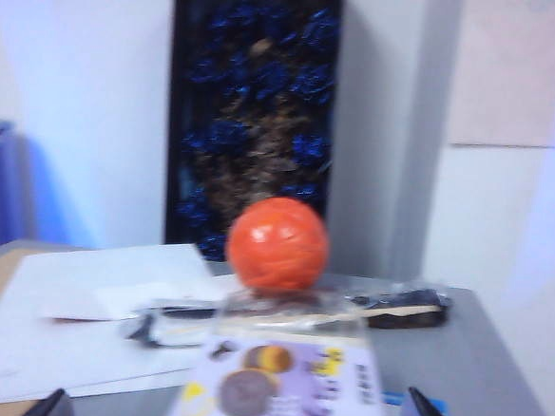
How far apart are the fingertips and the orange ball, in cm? 20.8
